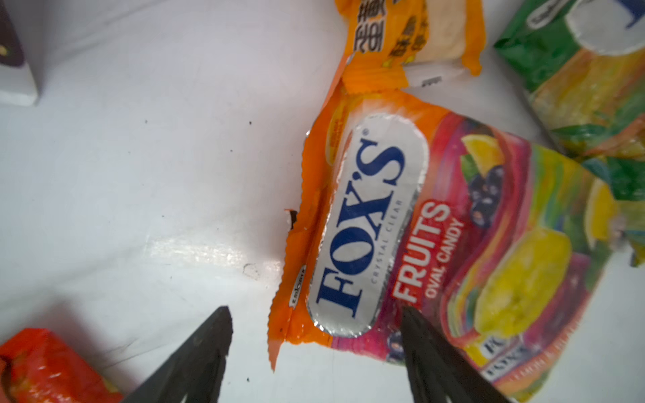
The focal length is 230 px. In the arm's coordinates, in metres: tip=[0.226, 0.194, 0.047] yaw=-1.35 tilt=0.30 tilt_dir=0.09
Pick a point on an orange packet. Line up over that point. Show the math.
Orange packet: pixel (366, 226)
Where the gripper would land: (311, 312)
Gap right in the picture ≈ 0.023 m
Gap up in the picture ≈ 0.037 m
Picture right, in the arm's axes = (cos(yaw), sin(yaw)) = (cos(-1.35), sin(-1.35)) = (0.219, -0.976)
Picture up, in the arm's axes = (-sin(yaw), cos(yaw)) = (0.976, 0.219)
Move = gap right × picture right + gap up × picture up = 0.023 × (0.219, -0.976) + 0.037 × (0.976, 0.219) = (0.041, -0.014) m
Goal = tip + move = (0.226, 0.194) + (0.041, -0.014) = (0.267, 0.180) m
Length of the move = √(0.041² + (-0.014)²) = 0.043 m
Already lined up (within 0.02 m)? 0.043 ≥ 0.02, so no
